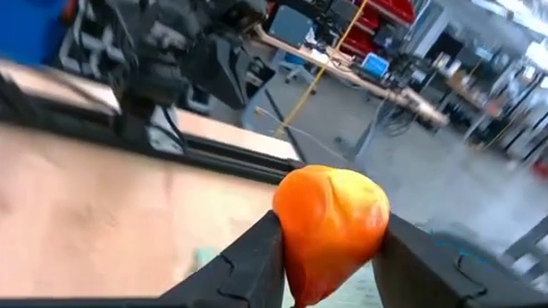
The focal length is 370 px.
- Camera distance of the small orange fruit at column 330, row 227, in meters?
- 0.090 m
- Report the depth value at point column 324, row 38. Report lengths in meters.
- 2.701 m
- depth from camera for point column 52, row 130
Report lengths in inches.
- 20.9 in
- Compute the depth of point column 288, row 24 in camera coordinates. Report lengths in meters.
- 2.161 m
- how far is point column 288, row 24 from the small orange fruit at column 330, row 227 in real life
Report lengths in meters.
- 2.215 m
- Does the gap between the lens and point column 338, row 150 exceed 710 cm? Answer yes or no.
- no
